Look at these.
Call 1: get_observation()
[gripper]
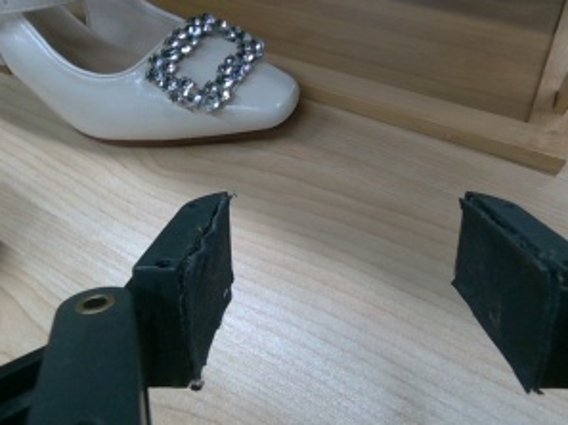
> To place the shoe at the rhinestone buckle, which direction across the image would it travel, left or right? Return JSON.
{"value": "right"}
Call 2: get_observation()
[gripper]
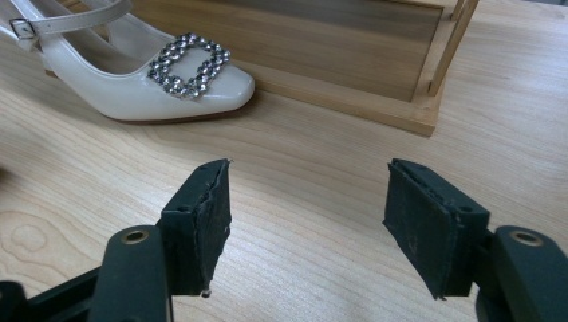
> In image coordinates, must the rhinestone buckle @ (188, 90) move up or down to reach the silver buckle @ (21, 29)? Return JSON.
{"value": "up"}
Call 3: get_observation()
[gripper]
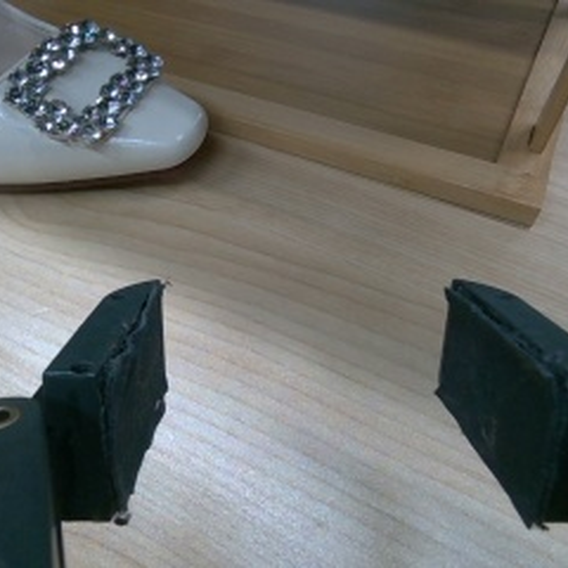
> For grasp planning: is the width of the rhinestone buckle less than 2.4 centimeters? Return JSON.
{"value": false}
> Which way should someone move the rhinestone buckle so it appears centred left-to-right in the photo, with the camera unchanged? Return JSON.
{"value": "right"}
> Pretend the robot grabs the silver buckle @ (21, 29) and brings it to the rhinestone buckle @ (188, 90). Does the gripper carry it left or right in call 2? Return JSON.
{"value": "right"}
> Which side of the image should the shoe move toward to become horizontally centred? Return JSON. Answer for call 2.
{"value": "right"}
